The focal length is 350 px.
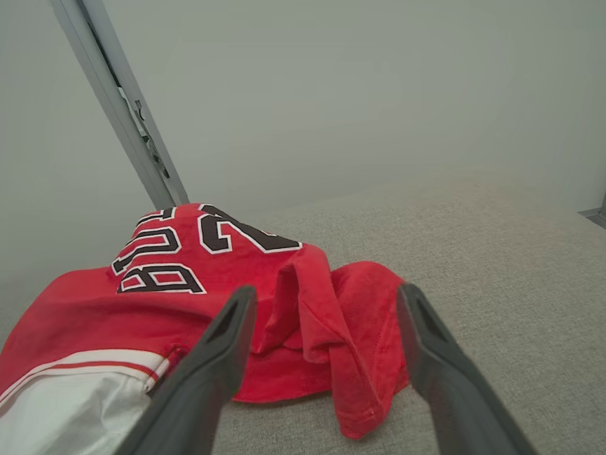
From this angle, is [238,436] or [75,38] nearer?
[238,436]

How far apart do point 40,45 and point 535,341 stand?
807 mm

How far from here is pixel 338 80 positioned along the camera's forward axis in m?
0.67

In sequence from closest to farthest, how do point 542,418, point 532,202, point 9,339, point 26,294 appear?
point 542,418, point 9,339, point 532,202, point 26,294

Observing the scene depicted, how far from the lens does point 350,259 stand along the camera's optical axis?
0.33m

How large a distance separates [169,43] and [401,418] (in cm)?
67.5

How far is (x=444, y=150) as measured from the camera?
0.74m

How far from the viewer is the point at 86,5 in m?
0.60

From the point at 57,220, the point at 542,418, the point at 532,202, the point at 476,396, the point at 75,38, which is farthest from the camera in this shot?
the point at 57,220

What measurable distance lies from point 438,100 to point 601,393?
62.1cm

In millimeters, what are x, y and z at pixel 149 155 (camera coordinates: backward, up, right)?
(-725, 141, -304)

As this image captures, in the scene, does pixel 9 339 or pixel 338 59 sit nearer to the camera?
pixel 9 339

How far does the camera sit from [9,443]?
188 millimetres

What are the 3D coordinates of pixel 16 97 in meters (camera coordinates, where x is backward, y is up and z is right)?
(-0.649, 0.229, -0.507)

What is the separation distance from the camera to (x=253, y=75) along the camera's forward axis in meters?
0.66

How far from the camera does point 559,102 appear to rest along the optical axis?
2.265 ft

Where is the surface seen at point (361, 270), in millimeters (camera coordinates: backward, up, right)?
(-226, -28, 39)

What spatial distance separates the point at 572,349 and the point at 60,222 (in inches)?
35.40

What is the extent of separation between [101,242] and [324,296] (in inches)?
30.41

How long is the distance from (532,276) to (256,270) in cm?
22.3

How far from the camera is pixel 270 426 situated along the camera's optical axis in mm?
199

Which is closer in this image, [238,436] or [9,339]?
[238,436]

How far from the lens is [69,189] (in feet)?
2.41
